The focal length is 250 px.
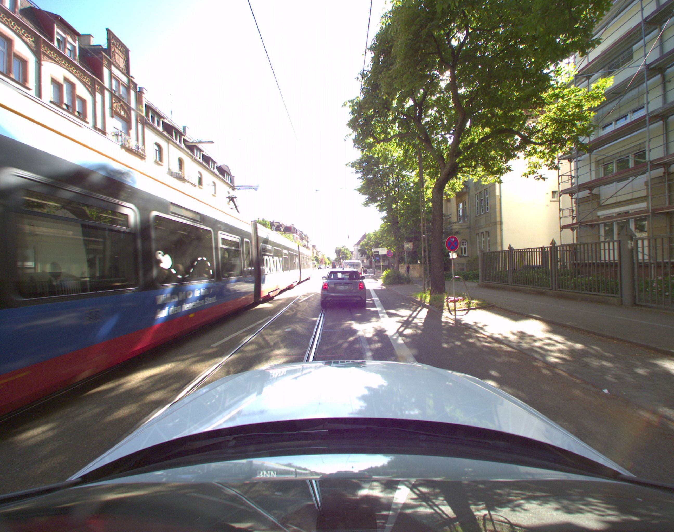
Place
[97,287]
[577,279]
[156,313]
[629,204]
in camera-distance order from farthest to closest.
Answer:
[629,204] → [577,279] → [156,313] → [97,287]

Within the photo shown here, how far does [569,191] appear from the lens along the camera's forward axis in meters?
14.4

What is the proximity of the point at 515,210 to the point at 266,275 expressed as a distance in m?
22.6

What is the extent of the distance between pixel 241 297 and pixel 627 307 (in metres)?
11.2

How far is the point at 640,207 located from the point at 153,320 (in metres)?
19.3

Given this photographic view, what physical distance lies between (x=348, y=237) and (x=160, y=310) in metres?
37.4

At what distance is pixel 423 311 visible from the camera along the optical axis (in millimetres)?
8817

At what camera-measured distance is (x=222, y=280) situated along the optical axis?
646cm

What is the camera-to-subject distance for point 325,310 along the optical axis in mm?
8778

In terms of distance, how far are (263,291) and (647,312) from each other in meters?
11.7

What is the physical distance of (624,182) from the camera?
12.7 meters

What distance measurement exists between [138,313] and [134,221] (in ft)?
11.0

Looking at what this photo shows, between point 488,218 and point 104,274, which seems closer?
point 104,274

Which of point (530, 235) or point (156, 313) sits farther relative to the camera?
point (530, 235)

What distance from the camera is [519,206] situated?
22405 mm

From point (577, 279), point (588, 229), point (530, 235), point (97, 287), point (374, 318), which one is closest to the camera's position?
point (97, 287)

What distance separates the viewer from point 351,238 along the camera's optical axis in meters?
41.3

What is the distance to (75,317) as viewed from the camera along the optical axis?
2821mm

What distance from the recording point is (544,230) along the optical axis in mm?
22438

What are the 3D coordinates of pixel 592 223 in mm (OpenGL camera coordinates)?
(13445, 2177, -13543)

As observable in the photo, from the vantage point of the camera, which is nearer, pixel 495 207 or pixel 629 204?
pixel 629 204

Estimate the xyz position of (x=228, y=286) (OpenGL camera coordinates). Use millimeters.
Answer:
(-3048, -575, -6771)

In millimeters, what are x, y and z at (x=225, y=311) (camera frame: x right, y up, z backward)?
(-3072, -1235, -6692)
